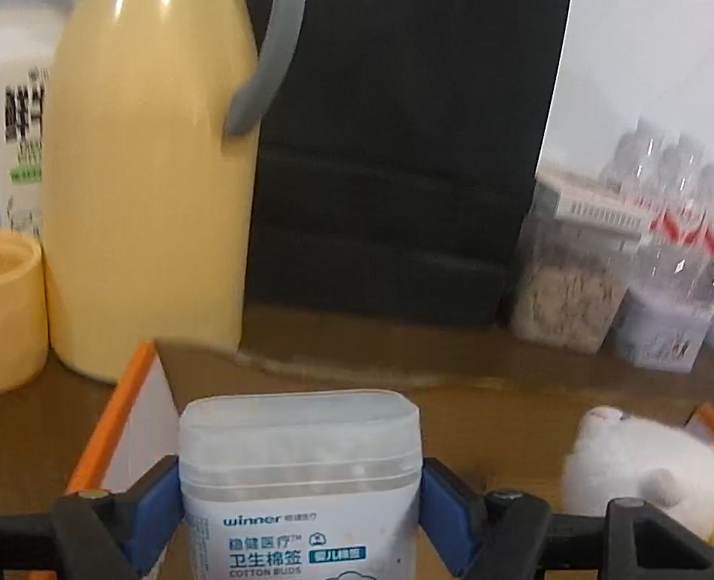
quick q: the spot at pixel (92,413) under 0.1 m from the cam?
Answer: No
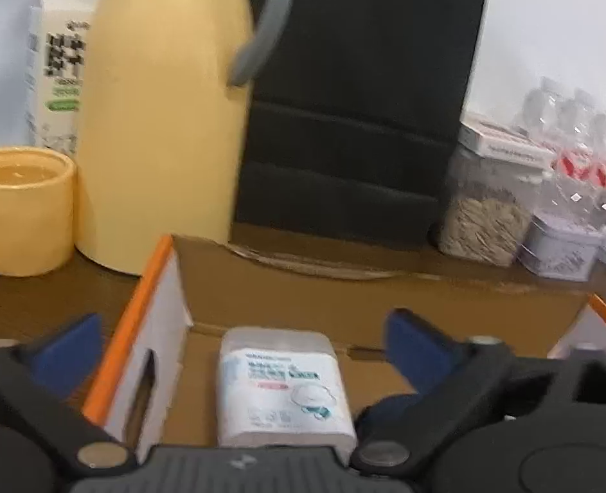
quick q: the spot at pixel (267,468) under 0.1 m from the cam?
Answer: Yes
